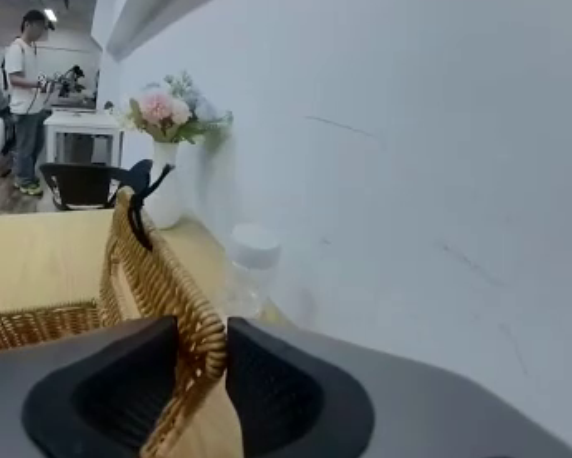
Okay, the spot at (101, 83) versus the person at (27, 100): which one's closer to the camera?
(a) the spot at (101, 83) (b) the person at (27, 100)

(b) the person at (27, 100)

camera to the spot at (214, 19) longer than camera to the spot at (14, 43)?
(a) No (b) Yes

(a) No

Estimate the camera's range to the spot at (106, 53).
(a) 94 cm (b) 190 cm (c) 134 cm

(b) 190 cm

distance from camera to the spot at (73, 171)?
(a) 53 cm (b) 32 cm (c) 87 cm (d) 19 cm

(c) 87 cm

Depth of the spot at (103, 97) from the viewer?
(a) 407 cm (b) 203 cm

(b) 203 cm

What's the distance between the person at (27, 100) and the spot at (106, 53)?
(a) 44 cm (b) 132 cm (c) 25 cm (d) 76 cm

(b) 132 cm

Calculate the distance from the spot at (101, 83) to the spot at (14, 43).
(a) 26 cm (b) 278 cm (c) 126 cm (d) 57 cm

(c) 126 cm

